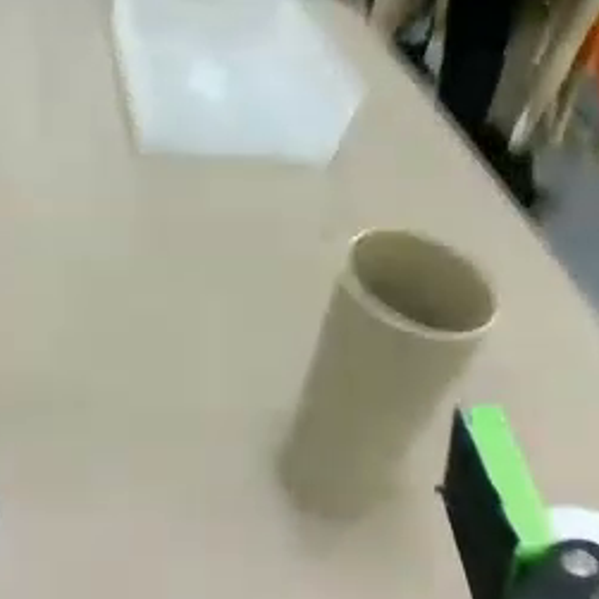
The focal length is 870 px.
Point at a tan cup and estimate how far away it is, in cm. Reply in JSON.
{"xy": [387, 354], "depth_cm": 40.9}
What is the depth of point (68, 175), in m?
0.727
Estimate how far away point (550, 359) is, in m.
0.650
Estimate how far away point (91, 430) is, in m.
0.505
